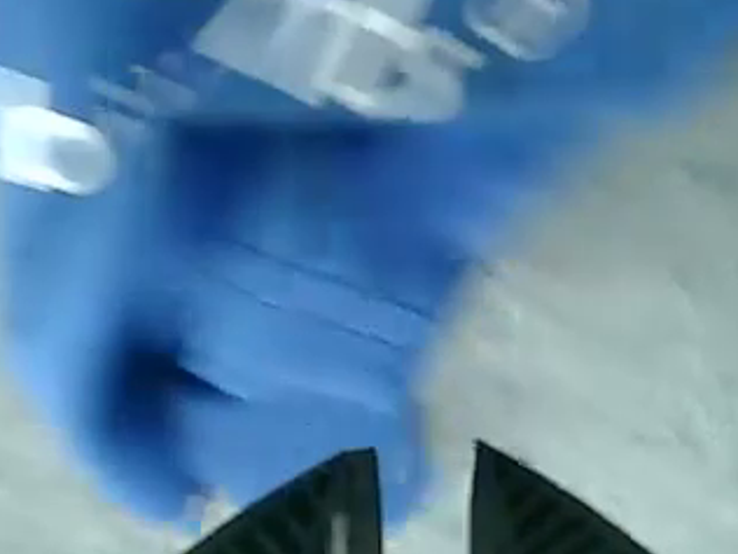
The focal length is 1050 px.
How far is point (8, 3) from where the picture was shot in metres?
0.198

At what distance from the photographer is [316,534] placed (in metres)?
0.117

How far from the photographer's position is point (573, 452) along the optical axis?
21.9 cm

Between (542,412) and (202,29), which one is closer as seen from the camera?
(202,29)

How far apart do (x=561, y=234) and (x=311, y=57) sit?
0.058 metres

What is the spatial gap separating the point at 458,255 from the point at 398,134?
0.027m

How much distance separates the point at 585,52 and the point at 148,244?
0.088m

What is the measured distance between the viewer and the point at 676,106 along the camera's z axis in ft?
0.633

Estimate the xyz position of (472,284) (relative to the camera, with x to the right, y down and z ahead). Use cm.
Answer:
(2.1, 0.1, 20.9)

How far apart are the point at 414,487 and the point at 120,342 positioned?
0.068 m

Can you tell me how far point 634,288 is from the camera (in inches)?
8.11

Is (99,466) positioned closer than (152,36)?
No

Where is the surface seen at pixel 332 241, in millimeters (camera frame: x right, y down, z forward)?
(-7, -7, 202)

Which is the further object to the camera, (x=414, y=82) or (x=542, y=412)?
(x=542, y=412)

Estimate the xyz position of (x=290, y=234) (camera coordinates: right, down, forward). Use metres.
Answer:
(-0.015, -0.008, 0.201)

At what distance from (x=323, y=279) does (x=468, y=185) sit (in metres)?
0.033

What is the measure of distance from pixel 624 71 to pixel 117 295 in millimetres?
104

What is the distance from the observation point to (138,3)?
0.191 metres

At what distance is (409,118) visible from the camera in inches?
7.71

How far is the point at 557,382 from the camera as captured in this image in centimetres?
21.4

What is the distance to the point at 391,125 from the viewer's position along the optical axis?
19.6 cm
